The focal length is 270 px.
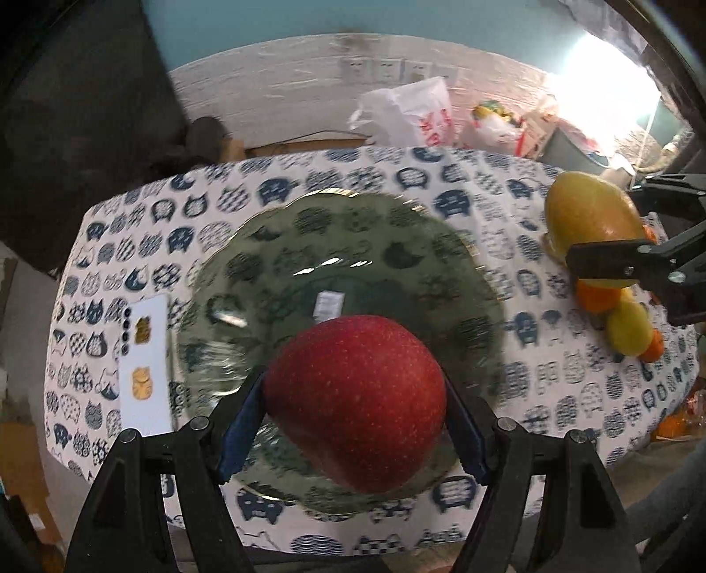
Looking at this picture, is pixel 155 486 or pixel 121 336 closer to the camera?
pixel 155 486

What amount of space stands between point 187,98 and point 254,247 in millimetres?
752

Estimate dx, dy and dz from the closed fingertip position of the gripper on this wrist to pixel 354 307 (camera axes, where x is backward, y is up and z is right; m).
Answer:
(-0.108, 0.026, 0.003)

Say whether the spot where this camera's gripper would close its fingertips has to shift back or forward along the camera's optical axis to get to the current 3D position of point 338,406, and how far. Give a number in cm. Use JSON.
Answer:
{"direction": "back", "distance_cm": 5.6}

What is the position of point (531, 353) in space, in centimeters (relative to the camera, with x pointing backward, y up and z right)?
(-19.7, -4.9, 16.0)

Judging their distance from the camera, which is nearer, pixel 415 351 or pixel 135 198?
pixel 415 351

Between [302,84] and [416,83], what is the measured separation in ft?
1.063

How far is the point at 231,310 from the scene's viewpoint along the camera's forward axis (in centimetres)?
24.2

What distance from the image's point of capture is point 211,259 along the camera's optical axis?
0.232 m

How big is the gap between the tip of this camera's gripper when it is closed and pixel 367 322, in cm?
4.4

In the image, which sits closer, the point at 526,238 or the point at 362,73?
the point at 526,238

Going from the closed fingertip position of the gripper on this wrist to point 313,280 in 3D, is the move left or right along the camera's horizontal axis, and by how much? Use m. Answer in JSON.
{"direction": "left", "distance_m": 0.035}

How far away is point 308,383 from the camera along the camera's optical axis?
0.080m

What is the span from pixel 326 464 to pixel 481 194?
0.290 meters

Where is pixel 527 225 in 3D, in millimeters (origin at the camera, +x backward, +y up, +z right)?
(-260, 85, 206)

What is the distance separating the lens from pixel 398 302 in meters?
0.235

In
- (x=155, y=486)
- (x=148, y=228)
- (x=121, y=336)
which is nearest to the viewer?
(x=155, y=486)

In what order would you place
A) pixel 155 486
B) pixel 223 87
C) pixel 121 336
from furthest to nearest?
pixel 223 87, pixel 121 336, pixel 155 486

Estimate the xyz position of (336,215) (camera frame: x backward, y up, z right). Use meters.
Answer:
(-0.248, 0.078, -0.014)

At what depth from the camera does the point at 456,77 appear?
1.815 ft

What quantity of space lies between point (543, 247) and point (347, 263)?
0.741 feet

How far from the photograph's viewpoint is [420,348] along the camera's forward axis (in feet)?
0.306

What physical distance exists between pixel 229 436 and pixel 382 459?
48mm

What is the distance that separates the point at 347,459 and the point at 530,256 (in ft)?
0.891

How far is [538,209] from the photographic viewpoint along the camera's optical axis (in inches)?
10.65

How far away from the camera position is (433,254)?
233 millimetres

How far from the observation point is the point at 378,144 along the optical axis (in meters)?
0.674
